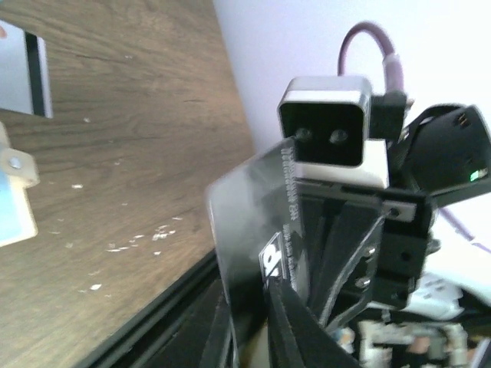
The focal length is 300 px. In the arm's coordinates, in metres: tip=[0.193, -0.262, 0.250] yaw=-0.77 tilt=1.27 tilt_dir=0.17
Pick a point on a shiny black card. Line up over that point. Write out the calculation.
Shiny black card: pixel (253, 202)
Going straight down, the gripper lands: left of the image
Offset right in the image ≈ -0.018 m, ignoring height (the point only appears right of the landing spot because of the viewpoint)
Offset up in the image ≈ 0.023 m
Image right, in the arm's axes = (cos(yaw), sin(yaw)) = (cos(-0.77), sin(-0.77)) = (0.718, -0.696)
Image up, in the arm's axes = (-sin(yaw), cos(yaw)) = (0.696, 0.718)
Move = offset right * image right + offset up * image up = -0.018 * (0.718, -0.696) + 0.023 * (0.696, 0.718) = (0.003, 0.029) m
Goal = tip + move = (0.193, -0.262) + (0.003, 0.029) = (0.196, -0.233) m
Length of the move = sqrt(0.003^2 + 0.029^2) = 0.029 m
Already lined up (within 0.02 m)? 0.029 >= 0.02, so no
